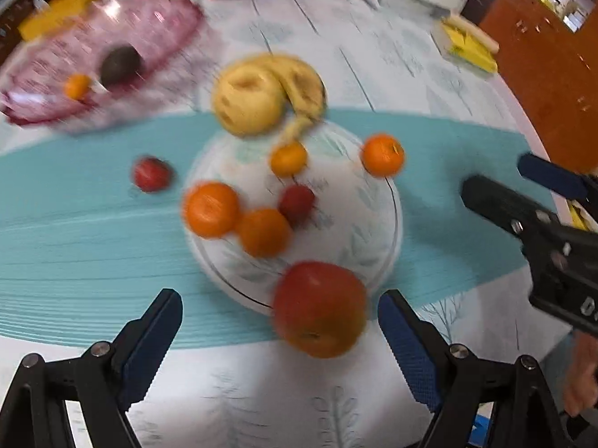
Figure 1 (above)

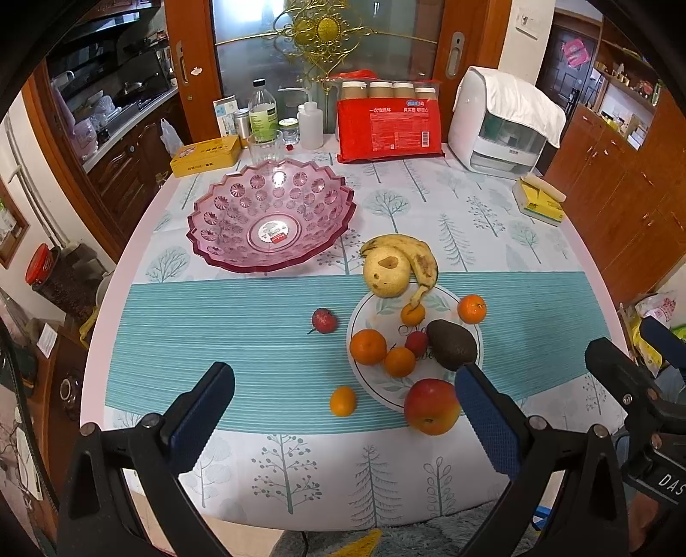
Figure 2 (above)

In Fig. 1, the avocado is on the left.
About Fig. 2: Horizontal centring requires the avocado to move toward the left.
